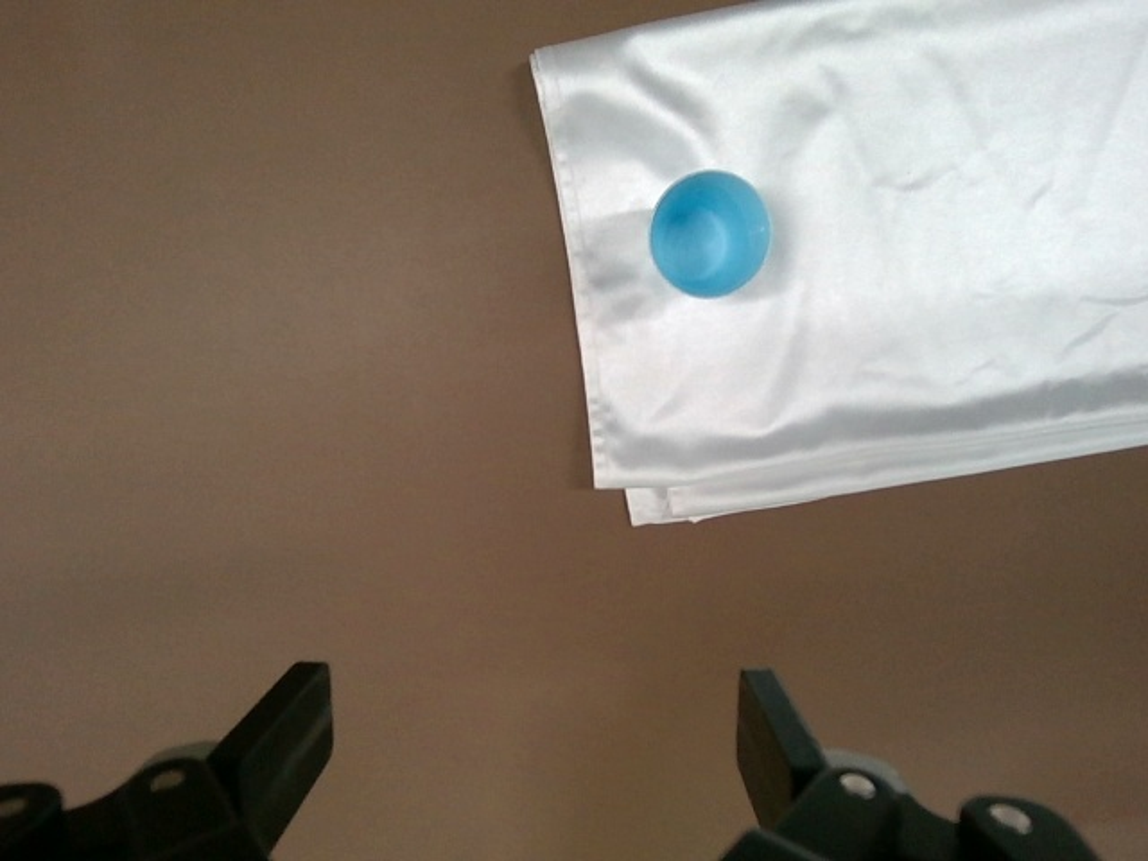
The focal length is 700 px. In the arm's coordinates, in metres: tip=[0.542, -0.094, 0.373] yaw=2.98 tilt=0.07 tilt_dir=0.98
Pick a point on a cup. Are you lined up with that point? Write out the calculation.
Cup: pixel (711, 235)
Spot straight below the gripper: (580, 446)
Offset right in the picture ≈ 0.084 m
Offset up in the picture ≈ 0.141 m
Picture right, in the arm's axes = (cos(yaw), sin(yaw)) = (cos(2.98), sin(2.98)) = (-0.987, 0.161)
Picture up, in the arm's axes = (-sin(yaw), cos(yaw)) = (-0.161, -0.987)
Move = offset right * picture right + offset up * picture up = 0.084 * (-0.987, 0.161) + 0.141 * (-0.161, -0.987) = (-0.106, -0.126) m
Target = tip + move = (0.542, -0.094) + (-0.106, -0.126) = (0.436, -0.220) m
Distance to move = sqrt((-0.106)^2 + (-0.126)^2) = 0.165 m
Lined up (within 0.02 m)? 0.165 >= 0.02, so no
